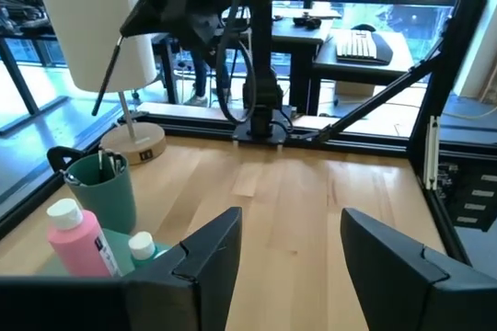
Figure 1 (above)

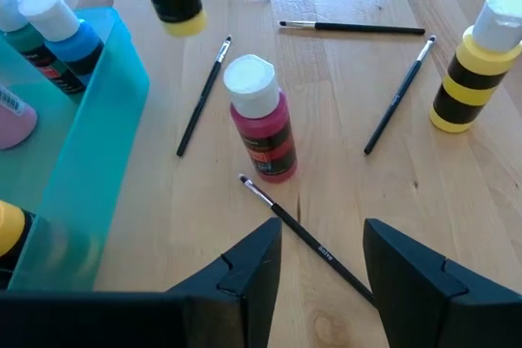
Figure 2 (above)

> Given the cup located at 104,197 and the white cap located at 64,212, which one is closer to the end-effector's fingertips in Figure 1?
The white cap.
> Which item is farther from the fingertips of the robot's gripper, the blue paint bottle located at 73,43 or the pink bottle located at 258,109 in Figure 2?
The blue paint bottle.
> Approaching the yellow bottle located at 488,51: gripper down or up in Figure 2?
Up.
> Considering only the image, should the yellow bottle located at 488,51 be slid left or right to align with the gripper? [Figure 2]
Left.
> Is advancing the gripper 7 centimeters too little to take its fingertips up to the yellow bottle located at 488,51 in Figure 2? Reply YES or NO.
YES.
